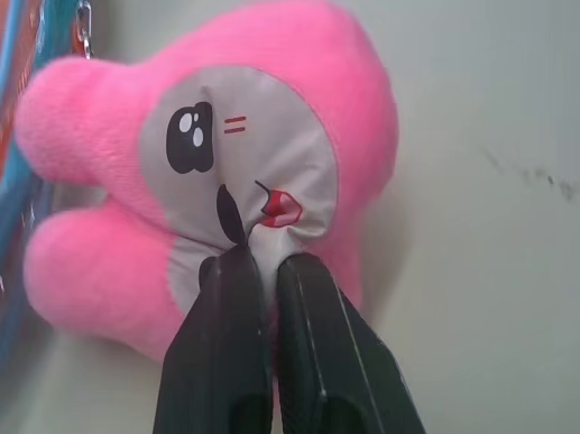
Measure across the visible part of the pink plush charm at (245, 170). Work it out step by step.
Real size ~ 9.1 cm
Endpoints: (40, 228), (396, 129)
Size in pixels = sqrt((396 - 40)**2 + (228 - 129)**2) = 370 px
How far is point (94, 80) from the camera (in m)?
0.107
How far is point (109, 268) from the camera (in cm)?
10.6
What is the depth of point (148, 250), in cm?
10.7
